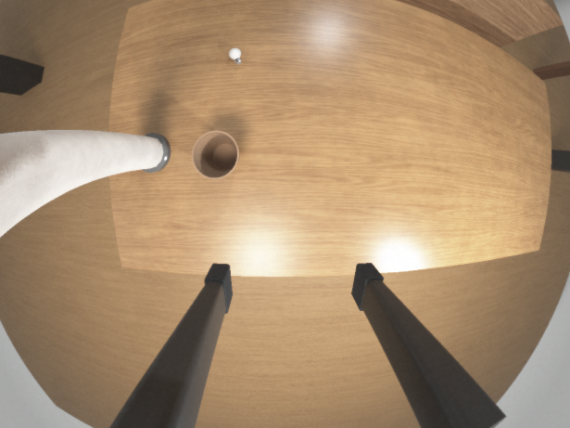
How much farther off is the point at 390,371 than the bulb at 235,55, in millimeters? Reply in plain English. -> The distance from the camera to the point at 390,371 exceeds that to the bulb at 235,55 by 1032 mm.
How far back from the lens is the point at 296,30, in millimeters? Reply in plain English. -> The depth of the point at 296,30 is 415 mm.
Work out whether the cup at 215,155 or the point at 43,266 is the more distant one. Reply in plain English. -> Between the cup at 215,155 and the point at 43,266, the object deeper in the scene is the point at 43,266.
Let me know the depth of the point at 337,296. (Unit: millimeters) Reply in plain English. -> The point at 337,296 sits 1249 mm from the camera.
How much distance separates the camera from the point at 172,285, in millimeters? Reply in plain English. -> The camera is separated from the point at 172,285 by 1202 mm.
Let me know the depth of the point at 107,82. (Unit: millimeters) Reply in plain English. -> From the lens, the point at 107,82 is about 934 mm away.
How far is the bulb at 235,55 to the cup at 215,155, in millimeters? Reply in plain English. -> Measured in 3D, the distance from the bulb at 235,55 to the cup at 215,155 is 225 mm.
